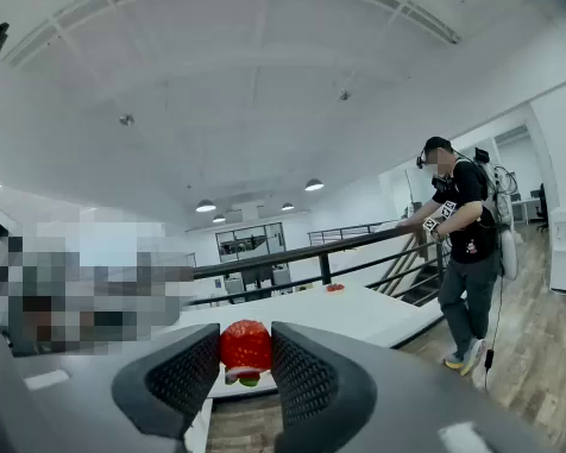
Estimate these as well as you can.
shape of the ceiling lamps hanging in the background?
round, dome-like
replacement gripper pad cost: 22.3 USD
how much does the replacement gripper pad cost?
The replacement gripper pad costs 22.3 USD.
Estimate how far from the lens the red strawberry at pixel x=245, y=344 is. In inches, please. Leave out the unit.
3.3
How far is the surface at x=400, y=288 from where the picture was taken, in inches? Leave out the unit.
120.3
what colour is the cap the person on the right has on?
The cap is black.
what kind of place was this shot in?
indoor office-like space with railings
